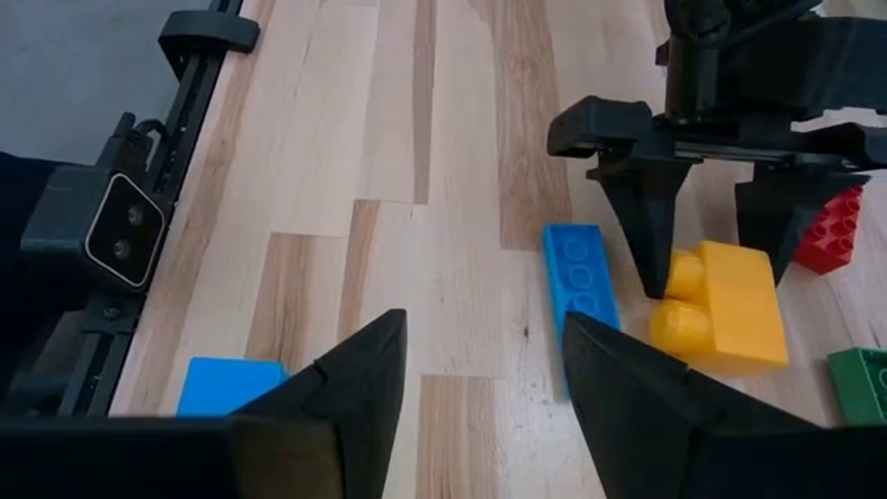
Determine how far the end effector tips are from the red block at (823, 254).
0.274 metres
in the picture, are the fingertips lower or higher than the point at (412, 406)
higher
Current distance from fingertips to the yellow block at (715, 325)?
0.171 metres
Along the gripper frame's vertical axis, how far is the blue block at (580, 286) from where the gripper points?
down: 0.049 metres
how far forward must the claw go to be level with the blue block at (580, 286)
0.129 metres
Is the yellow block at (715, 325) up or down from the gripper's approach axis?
down
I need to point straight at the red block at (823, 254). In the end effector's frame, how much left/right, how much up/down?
right: 0.220 metres / down: 0.041 metres
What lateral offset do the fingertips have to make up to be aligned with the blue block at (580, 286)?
right: 0.064 metres
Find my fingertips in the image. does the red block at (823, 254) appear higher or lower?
higher
